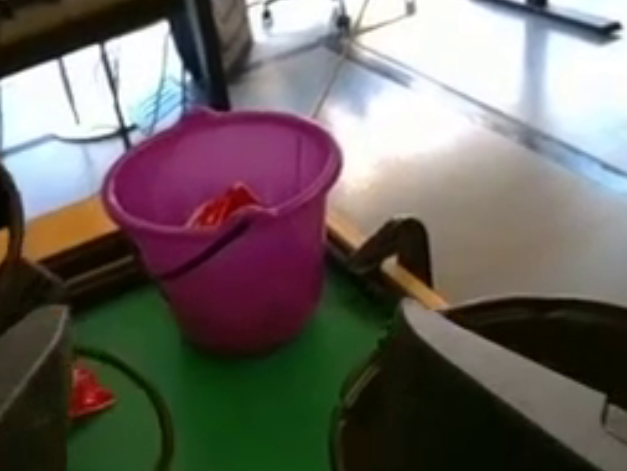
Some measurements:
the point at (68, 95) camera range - 10 feet
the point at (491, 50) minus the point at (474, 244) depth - 3 feet
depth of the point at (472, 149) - 8 feet
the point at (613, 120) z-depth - 9 feet
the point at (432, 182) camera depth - 8 feet
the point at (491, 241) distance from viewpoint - 7 feet
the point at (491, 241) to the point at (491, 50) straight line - 4 feet
